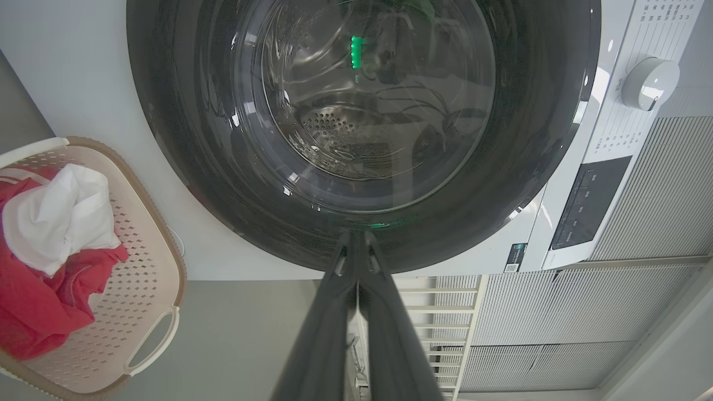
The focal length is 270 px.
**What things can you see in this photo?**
There is a front-loading laundry machine, a basket with red and white cloth items, a white rack and a dark gripper.

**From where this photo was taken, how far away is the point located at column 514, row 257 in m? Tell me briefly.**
About 0.452 m from the camera.

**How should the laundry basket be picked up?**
Hold it by the handles on its rim and keep it level so the cloth items don't fall out.

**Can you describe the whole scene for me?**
A camera looks at the front of a white laundry machine whose large round door has a dark rim and a clear window. A light-coloured basket holding red and white fabric is beside it, and a dark gripper reaches in from the edge of the view. The picture appears turned on its side, with a white rack and ribbed panels also in view.

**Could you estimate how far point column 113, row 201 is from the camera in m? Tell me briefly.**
Somewhere near 0.396 m.

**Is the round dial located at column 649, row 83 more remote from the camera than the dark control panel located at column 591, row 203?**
No

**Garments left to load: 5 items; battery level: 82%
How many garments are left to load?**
There are 5 items left to load.

